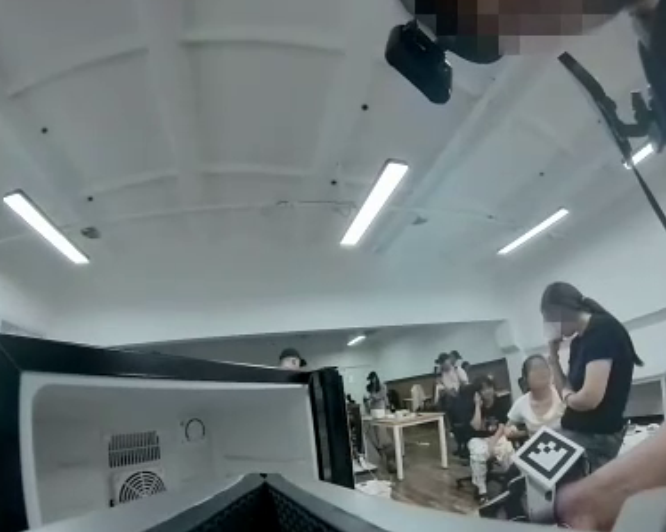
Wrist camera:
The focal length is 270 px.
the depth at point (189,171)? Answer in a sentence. The z-distance from the camera to point (189,171) is 2.89 m.
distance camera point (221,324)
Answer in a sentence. From where the picture was taken, point (221,324) is about 3.39 m away.
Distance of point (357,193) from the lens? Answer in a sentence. Measured from the camera, point (357,193) is 3.80 m away.
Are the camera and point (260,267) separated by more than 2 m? Yes.
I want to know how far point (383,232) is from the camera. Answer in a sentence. Seen from the camera, point (383,232) lies at a depth of 4.39 m.
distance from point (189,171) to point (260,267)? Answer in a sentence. Point (189,171) and point (260,267) sit about 1.66 m from each other.
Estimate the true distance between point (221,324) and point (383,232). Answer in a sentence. As the crow flies, point (221,324) to point (383,232) is 2.81 m.
